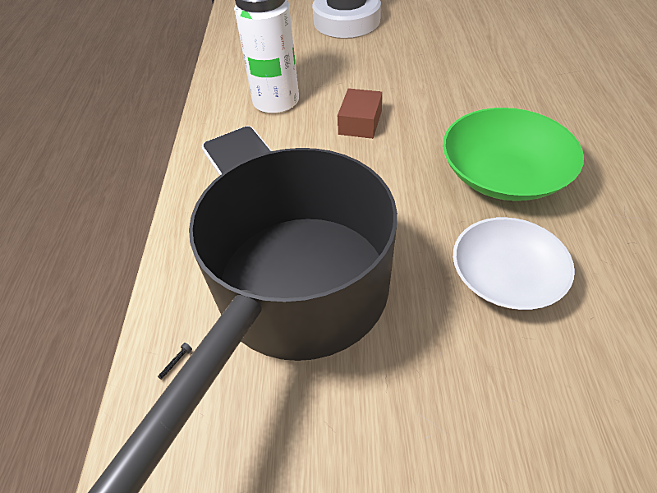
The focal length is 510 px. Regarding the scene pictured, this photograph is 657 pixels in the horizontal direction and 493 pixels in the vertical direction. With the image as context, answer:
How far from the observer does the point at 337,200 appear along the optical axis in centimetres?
50.5

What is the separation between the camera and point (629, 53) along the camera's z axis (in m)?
0.713

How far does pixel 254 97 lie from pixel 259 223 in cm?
21.5

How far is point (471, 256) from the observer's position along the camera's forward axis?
19.30 inches

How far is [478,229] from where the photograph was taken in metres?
0.498

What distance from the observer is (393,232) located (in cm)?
39.8

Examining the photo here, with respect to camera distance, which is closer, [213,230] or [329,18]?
[213,230]

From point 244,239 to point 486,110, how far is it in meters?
0.315

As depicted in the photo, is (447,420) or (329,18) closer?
(447,420)

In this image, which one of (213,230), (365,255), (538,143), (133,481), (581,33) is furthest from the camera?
(581,33)

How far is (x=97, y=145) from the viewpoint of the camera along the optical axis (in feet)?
5.488

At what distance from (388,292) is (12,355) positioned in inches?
42.67

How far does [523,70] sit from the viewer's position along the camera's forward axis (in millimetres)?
700

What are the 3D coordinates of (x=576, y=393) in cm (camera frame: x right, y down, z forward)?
(19.8, 11.8, 40.5)

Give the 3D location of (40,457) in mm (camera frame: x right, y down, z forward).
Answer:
(-583, 427, 1028)

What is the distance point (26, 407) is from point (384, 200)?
3.405 ft

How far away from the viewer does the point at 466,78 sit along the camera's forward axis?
0.695m

